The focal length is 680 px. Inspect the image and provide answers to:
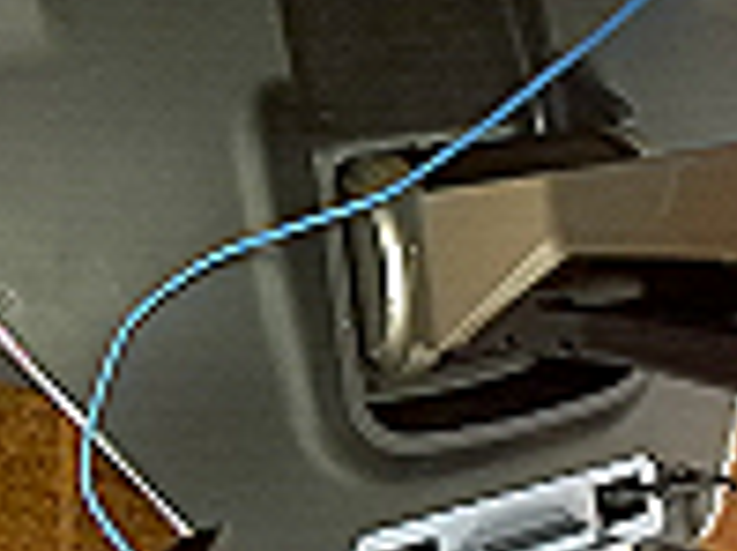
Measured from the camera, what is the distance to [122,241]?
0.374m

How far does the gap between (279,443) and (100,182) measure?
0.606 feet

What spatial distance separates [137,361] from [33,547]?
1.270 ft

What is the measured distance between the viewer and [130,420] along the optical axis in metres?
0.374

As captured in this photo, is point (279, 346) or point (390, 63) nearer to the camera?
point (279, 346)

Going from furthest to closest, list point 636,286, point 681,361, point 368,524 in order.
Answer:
point 368,524
point 636,286
point 681,361

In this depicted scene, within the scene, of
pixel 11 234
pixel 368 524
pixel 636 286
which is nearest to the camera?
pixel 636 286

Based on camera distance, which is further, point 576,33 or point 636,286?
point 576,33

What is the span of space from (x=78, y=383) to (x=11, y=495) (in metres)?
0.353

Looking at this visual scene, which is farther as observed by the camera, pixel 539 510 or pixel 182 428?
pixel 539 510

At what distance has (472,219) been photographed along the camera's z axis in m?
0.287

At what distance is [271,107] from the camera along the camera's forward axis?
401 millimetres

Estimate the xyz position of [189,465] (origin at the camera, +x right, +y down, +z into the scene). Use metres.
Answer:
(-0.104, 0.110, 0.385)

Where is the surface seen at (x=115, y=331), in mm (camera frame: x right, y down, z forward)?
(-143, 32, 371)

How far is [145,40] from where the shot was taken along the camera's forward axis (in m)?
0.386

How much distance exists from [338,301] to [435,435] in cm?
9.6

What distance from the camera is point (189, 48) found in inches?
15.46

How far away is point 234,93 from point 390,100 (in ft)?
0.378

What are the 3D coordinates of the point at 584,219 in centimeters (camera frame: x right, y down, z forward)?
(7.4, -1.9, 23.9)

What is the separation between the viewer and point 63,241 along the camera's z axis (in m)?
0.366

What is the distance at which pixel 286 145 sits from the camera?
39.8 centimetres

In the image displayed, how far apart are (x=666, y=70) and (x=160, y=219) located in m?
0.382

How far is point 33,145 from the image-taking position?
364mm
